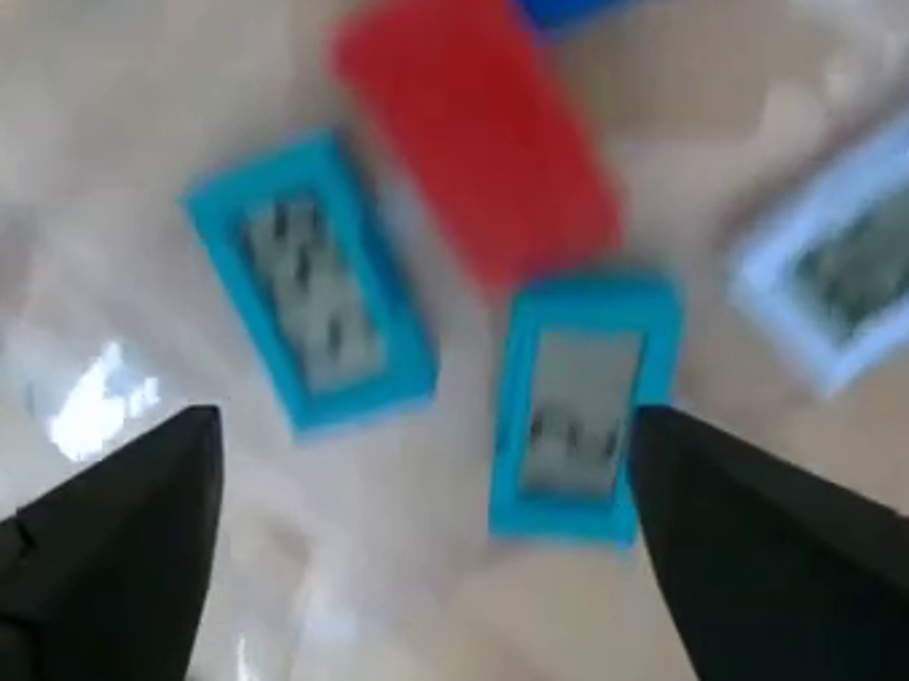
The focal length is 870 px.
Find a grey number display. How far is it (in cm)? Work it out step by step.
Position in the image: (296, 258)
Opposite edges: (273, 204), (354, 382)
Span in pixels = √((354 − 273)² + (382 − 204)²) = 196 px
True span ≈ 4.4 cm
Depth = focal length × true span / span in pixels = 870 × 4.4 / 196 = 19.5 cm
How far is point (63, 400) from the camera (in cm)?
23.1
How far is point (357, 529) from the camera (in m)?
0.232
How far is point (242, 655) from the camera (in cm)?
26.1
